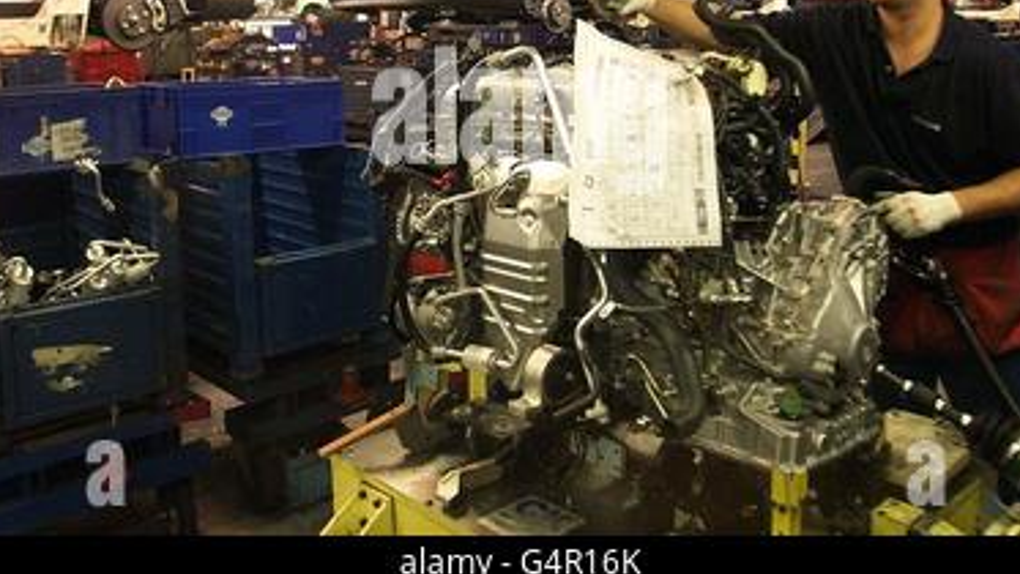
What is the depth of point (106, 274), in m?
3.006
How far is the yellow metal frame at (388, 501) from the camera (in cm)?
185.4
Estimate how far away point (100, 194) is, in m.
3.199
